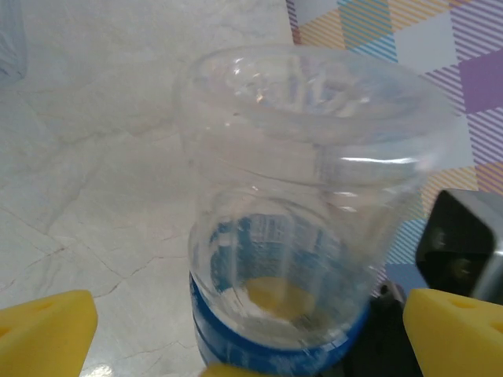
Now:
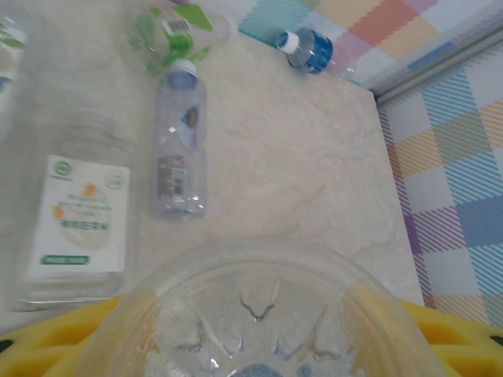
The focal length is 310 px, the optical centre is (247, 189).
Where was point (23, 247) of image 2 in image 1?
out of view
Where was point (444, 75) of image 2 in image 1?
out of view
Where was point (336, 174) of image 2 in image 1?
[236, 51]
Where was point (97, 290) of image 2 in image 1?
out of view
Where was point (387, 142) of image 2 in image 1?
[292, 25]
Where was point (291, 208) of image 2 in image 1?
[180, 86]
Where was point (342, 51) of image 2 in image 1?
out of view
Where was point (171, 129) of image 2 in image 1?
out of view
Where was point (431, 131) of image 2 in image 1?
[337, 12]
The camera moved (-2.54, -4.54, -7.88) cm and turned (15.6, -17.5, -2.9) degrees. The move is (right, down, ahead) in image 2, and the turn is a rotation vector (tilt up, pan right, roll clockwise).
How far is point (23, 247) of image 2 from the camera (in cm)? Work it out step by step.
Match in image 1: out of view, so can't triangulate
Estimated depth ≈ 24.8 cm
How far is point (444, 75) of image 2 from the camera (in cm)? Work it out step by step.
Match in image 1: out of view, so can't triangulate
Estimated depth ≈ 64.7 cm
